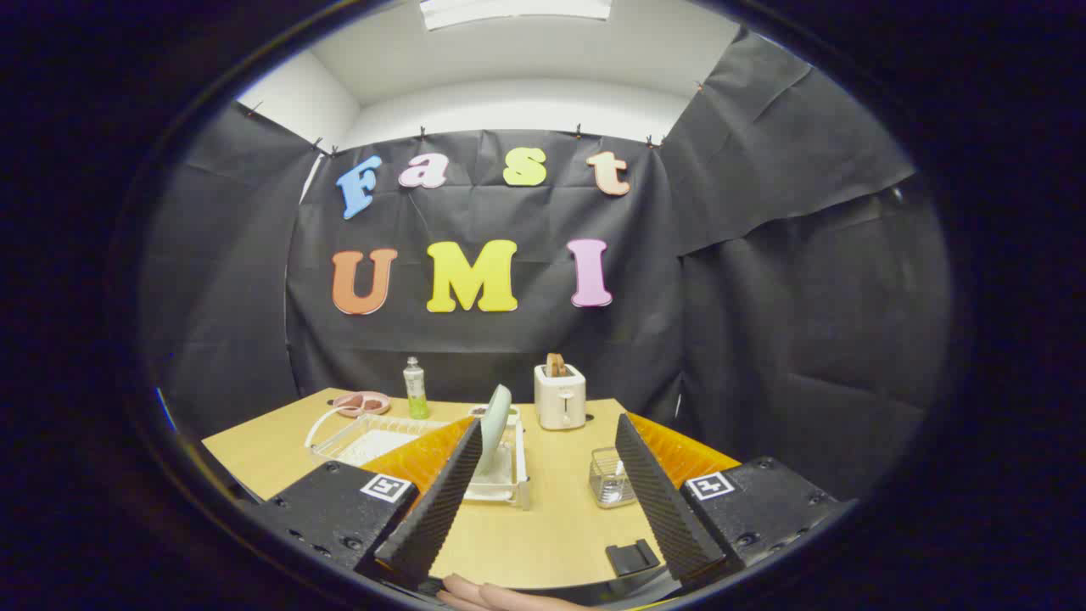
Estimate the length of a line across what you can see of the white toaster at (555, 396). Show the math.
True size ≈ 13.5 cm
Endpoints: (534, 397), (584, 396)
Size in the image = √((584 − 534)² + (397 − 396)²) = 50 px
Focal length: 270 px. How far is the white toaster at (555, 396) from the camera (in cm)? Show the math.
Distance from the camera = focal length × true size ÷ size in the image = 270 × 13.5 ÷ 50 = 72.9 cm
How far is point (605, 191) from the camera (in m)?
1.130
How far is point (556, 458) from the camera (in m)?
0.521
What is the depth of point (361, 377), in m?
0.916
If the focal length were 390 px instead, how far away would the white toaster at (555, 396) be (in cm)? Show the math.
Distance from the camera = focal length × true size ÷ size in the image = 390 × 13.5 ÷ 50 = 105.3 cm
